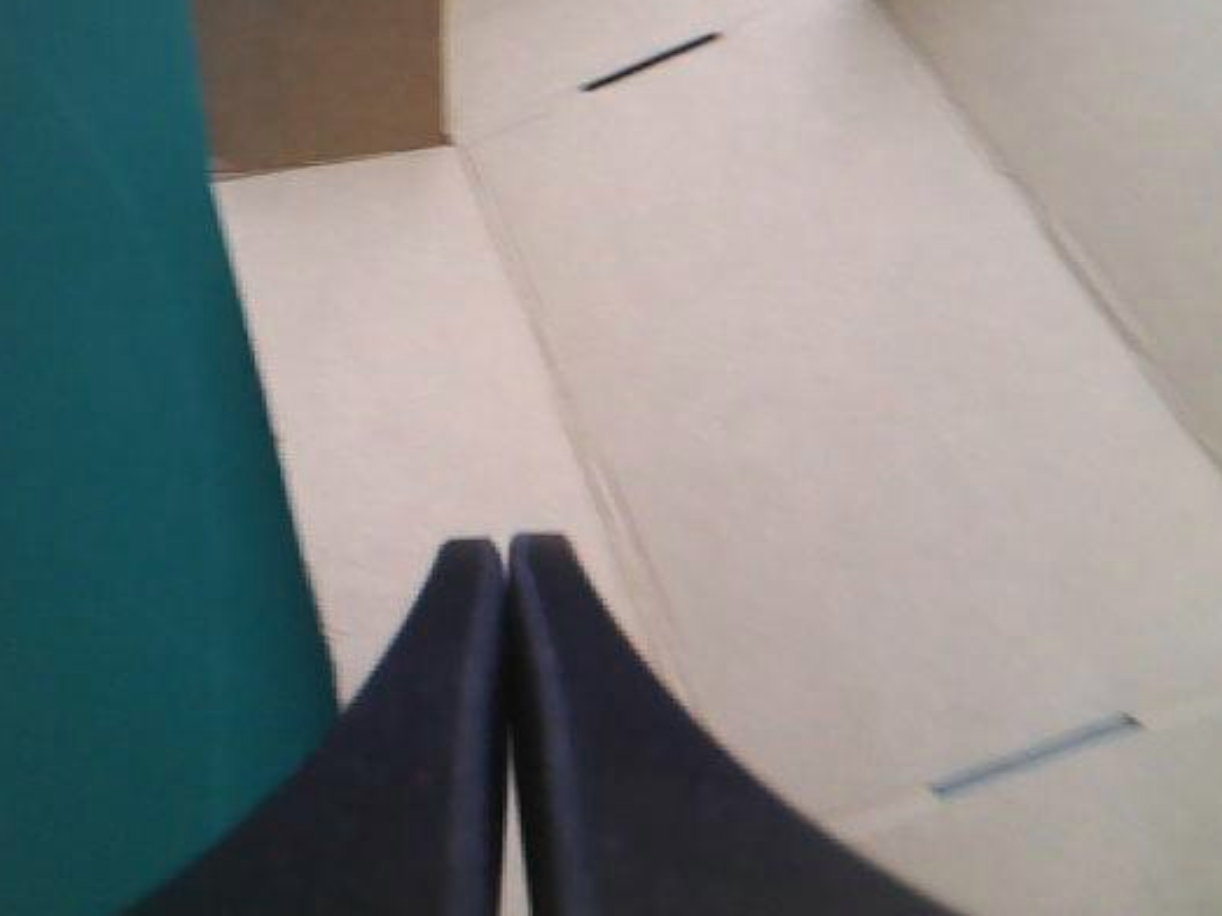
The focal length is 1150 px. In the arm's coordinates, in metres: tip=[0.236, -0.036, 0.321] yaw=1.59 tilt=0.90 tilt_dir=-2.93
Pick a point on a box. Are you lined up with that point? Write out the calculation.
Box: pixel (807, 351)
Going straight down, the gripper lands at: (712, 840)
Offset right in the picture ≈ 0.050 m
Offset up in the picture ≈ 0.149 m
Picture right, in the arm's axes = (cos(yaw), sin(yaw)) = (cos(1.59), sin(1.59)) = (-0.019, 1.000)
Picture up, in the arm's axes = (-sin(yaw), cos(yaw)) = (-1.000, -0.019)
Move = offset right × picture right + offset up × picture up = 0.050 × (-0.019, 1.000) + 0.149 × (-1.000, -0.019) = (-0.150, 0.047) m
New position = tip + move = (0.236, -0.036) + (-0.150, 0.047) = (0.086, 0.011) m
Distance to move = √((-0.150)² + 0.047²) = 0.157 m
Lined up (within 0.02 m)? 0.157 ≥ 0.02, so no
